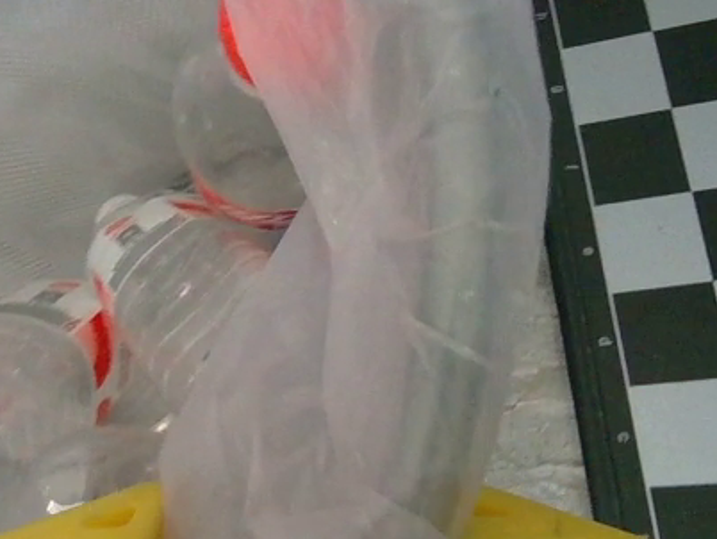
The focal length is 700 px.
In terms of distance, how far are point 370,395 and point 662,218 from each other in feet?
0.90

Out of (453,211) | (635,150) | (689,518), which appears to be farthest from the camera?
(635,150)

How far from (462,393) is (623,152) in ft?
0.92

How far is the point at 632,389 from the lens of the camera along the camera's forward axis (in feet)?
0.99

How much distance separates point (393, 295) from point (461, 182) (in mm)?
13

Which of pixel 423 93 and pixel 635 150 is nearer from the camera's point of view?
pixel 423 93

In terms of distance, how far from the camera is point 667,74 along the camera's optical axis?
0.33 metres

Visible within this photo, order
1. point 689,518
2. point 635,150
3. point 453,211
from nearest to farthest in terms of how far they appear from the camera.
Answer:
point 453,211 → point 689,518 → point 635,150

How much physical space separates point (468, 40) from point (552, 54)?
0.953 feet

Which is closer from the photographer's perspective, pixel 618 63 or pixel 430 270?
pixel 430 270

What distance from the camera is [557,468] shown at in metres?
0.34

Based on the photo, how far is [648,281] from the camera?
0.31m

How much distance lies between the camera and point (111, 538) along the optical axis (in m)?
0.07

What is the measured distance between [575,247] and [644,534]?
0.392 feet

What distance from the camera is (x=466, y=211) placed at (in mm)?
70

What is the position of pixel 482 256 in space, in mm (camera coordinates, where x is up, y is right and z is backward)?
(1, 12, -70)

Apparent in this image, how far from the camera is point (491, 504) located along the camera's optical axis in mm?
83

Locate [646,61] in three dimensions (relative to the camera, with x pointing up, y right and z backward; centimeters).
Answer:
(9.5, 13.1, -32.8)

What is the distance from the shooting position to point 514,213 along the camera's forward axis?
72 mm

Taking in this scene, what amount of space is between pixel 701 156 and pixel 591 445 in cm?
13.4

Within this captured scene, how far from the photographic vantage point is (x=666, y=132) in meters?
0.32

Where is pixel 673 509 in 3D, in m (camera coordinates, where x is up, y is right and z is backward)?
(-0.094, 0.123, -0.288)

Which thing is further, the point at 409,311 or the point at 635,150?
the point at 635,150
